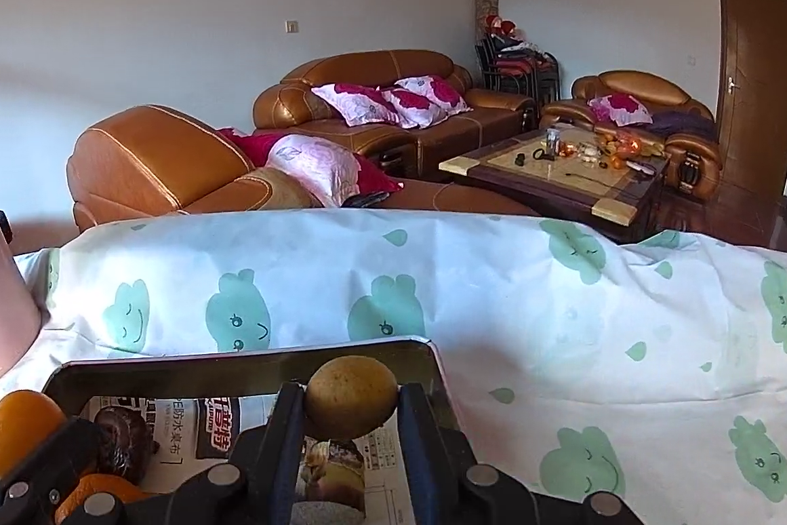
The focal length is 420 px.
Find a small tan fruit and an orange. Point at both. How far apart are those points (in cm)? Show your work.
Small tan fruit: pixel (352, 391), depth ≈ 11.4 cm
Orange: pixel (24, 416), depth ≈ 10.8 cm
Difference in the image plane ≈ 11.5 cm
Depth difference = 11.4 − 10.8 = 0.6 cm
Straight-line distance = √(difference in the image plane² + depth difference²) = √(11.5² + 0.6²) = 11.5 cm
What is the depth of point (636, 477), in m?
0.151
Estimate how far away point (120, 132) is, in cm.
105.7
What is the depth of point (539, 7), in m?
3.155
